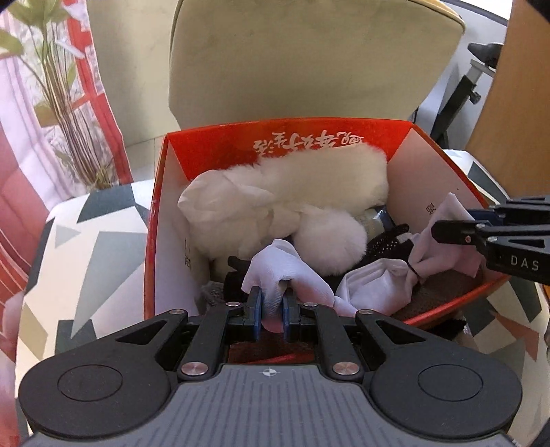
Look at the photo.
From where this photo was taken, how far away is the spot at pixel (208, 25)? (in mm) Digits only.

198

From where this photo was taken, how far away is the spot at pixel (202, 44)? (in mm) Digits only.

221

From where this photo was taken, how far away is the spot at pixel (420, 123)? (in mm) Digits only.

945

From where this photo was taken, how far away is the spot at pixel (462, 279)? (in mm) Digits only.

177

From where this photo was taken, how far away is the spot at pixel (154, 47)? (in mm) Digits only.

1002

